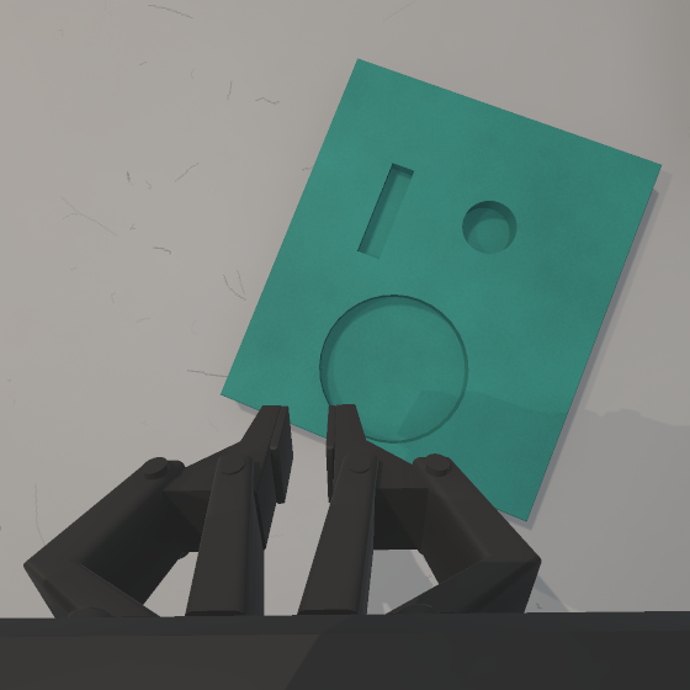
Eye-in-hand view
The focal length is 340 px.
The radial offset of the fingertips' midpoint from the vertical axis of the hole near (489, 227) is 4 inches.
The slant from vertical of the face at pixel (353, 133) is 90 deg.
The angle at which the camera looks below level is 87 deg.
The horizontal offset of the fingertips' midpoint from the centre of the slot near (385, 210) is 3 inches.
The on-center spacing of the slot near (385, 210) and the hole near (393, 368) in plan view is 2 inches.
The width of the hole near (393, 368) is 2 inches.
